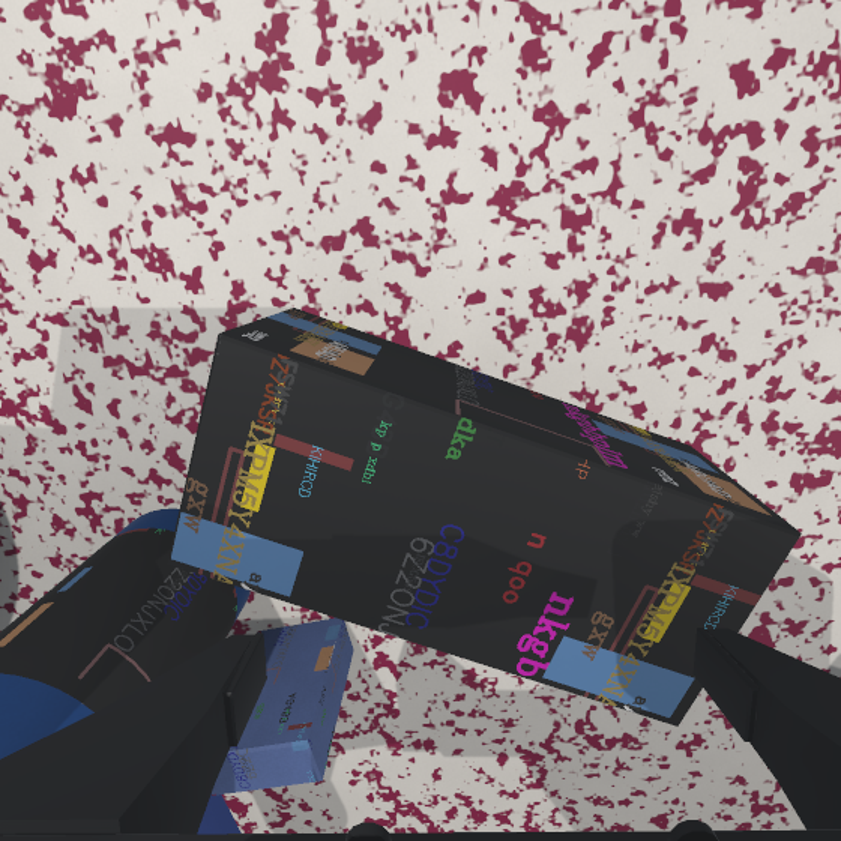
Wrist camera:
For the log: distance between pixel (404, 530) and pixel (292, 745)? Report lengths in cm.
approx. 8.1 centimetres

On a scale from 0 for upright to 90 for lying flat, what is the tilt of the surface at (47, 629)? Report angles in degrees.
approx. 0°

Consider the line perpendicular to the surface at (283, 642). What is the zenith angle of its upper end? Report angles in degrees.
approx. 90°

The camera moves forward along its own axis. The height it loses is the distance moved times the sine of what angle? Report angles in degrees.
approx. 72°

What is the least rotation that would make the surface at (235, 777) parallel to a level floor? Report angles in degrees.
approx. 0°

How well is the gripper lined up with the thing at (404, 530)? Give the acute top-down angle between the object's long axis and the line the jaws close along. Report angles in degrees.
approx. 20°

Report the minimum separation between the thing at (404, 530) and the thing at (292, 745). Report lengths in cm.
approx. 4.7 centimetres

